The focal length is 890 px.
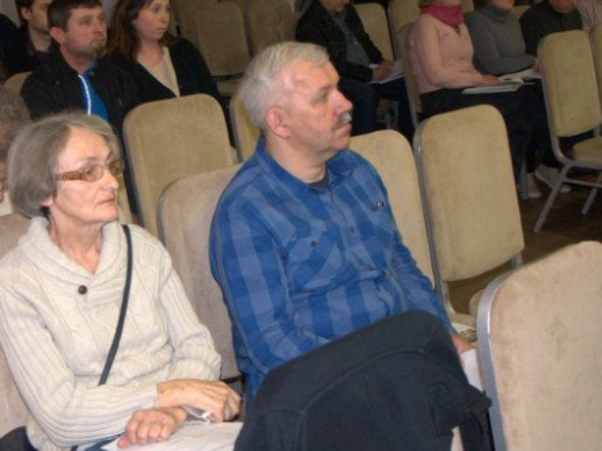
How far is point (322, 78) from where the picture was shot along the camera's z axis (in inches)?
82.7

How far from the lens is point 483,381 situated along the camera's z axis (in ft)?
4.85

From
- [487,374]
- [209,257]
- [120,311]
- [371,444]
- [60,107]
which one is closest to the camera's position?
[371,444]

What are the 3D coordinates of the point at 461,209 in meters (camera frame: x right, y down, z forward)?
(0.47, -0.05, 2.68)

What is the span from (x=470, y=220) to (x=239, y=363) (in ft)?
3.12

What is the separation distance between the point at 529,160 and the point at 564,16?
98 cm

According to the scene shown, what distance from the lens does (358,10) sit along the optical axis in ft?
20.8

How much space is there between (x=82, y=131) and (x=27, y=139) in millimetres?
110

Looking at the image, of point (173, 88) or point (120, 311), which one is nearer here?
point (120, 311)

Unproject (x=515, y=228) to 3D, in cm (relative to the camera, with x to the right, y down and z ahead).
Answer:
(66, 1, 283)

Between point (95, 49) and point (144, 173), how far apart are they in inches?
30.8

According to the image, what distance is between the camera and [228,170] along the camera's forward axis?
2.23m

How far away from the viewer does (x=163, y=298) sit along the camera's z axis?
6.03ft

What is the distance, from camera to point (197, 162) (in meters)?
3.10

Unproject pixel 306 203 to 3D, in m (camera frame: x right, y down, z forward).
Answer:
(0.01, -0.05, 2.03)

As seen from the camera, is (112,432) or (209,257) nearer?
(112,432)

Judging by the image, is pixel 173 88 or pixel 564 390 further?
pixel 173 88

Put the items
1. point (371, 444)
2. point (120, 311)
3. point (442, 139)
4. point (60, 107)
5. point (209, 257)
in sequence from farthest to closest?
1. point (60, 107)
2. point (442, 139)
3. point (209, 257)
4. point (120, 311)
5. point (371, 444)

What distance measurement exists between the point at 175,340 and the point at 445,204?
109 cm

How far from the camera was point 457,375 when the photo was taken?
1.26 meters

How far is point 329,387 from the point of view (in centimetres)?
110

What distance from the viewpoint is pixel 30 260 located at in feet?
5.46

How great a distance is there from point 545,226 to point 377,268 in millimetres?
2894
